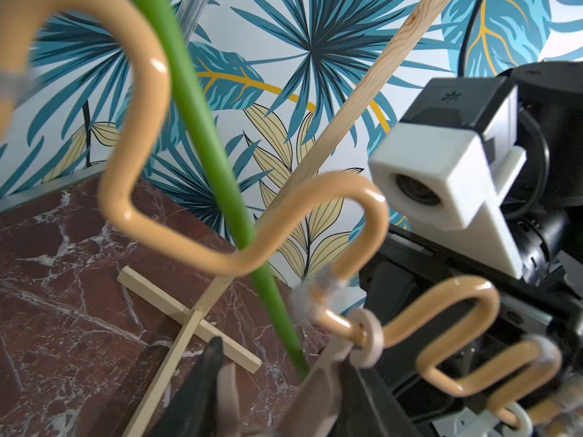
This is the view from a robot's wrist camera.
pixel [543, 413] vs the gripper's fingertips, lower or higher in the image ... lower
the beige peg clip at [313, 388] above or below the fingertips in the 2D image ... below
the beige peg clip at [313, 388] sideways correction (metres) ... right: 0.010
